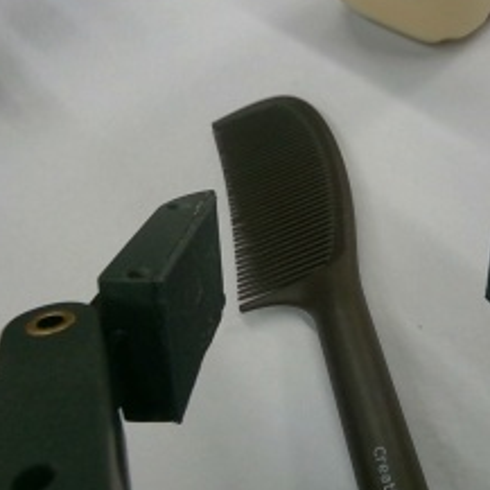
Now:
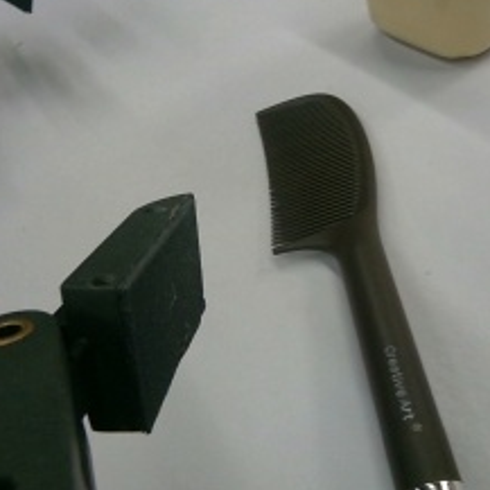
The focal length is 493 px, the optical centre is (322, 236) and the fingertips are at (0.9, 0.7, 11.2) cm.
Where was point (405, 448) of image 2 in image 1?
out of view
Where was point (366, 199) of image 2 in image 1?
[344, 240]
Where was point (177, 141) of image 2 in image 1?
[126, 161]
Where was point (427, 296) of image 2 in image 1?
[418, 358]
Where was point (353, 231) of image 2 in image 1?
[330, 284]
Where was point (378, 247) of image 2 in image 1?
[359, 300]
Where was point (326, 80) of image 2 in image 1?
[290, 75]
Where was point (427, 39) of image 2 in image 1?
[406, 20]
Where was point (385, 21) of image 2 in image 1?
out of view
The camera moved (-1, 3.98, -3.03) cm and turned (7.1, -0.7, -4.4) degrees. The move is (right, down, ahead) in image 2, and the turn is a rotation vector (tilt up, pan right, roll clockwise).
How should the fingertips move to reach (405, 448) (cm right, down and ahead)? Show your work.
In image 1: out of view, so can't triangulate
Depth by eye ~ 13.7 cm
Right of the camera = (x - centre x) * depth / focal length = (405 - 322) * 13.7 / 493 = 2.3 cm
Down from the camera = (y - centre y) * depth / focal length = (448 - 236) * 13.7 / 493 = 5.9 cm
Offset = (right, down, depth) - fingertips = (2.3, 5.9, 13.7) - (0.9, 0.7, 11.2) = (1.4, 5.2, 2.5) cm
Between the fingers? no
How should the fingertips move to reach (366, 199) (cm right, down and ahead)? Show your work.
In image 1: (344, 240)
Lens distortion: small
Without the rotation = (344, 240) rotated by (-7.1, 0.7, 4.4) degrees = (348, 303)
Parallax in y = 303 - 199 = 104 px
Pixels from centre = 303 - 236 = 67 px
Depth = (focal length * move down - pixels from centre * move ahead) / parallax = (493 * 3.98 - 67 * (-3.03)) / 104 = (1962.14 - (-203.01)) / 104 = 2165.15 / 104 = 20.8 cm
Right of the camera = (x - centre x) * depth / focal length = (366 - 322) * 20.8 / 493 = 1.9 cm
Down from the camera = (y - centre y) * depth / focal length = (199 - 236) * 20.8 / 493 = -1.6 cm
Offset = (right, down, depth) - fingertips = (1.9, -1.6, 20.8) - (0.9, 0.7, 11.2) = (1.0, -2.3, 9.6) cm
Between the fingers? no
